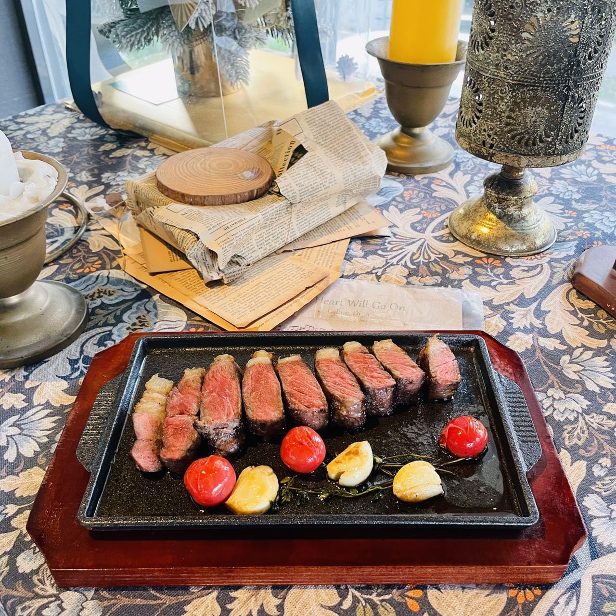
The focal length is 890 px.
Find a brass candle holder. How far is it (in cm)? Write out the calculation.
Pixel: (415, 109)
Opposite edges: (387, 36), (417, 174)
Apparent size = sqrt((417 - 387)^2 + (174 - 36)^2) = 141 px
Actual size: about 12.6 cm
Distance from the camera = focal length * actual size / apparent size = 890 * 12.6 / 141 = 79.5 cm
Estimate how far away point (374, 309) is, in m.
0.642
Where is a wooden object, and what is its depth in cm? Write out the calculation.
Pixel: (298, 543)
Opposite edges: (26, 525), (583, 534)
Apparent size = sqrt((583 - 26)^2 + (534 - 525)^2) = 557 px
Actual size: about 29.4 cm
Distance from the camera = focal length * actual size / apparent size = 890 * 29.4 / 557 = 47.0 cm
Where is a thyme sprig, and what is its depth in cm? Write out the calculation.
Pixel: (357, 492)
Opposite edges: (272, 503), (468, 459)
Apparent size = sqrt((468 - 272)^2 + (503 - 459)^2) = 201 px
Actual size: about 11.0 cm
Distance from the camera = focal length * actual size / apparent size = 890 * 11.0 / 201 = 48.7 cm
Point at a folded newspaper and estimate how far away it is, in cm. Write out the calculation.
Pixel: (281, 206)
Opposite edges: (167, 241), (372, 143)
Apparent size = sqrt((372 - 167)^2 + (241 - 143)^2) = 227 px
Actual size: about 18.0 cm
Distance from the camera = focal length * actual size / apparent size = 890 * 18.0 / 227 = 70.6 cm
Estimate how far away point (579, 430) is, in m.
0.549
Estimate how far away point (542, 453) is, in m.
0.514
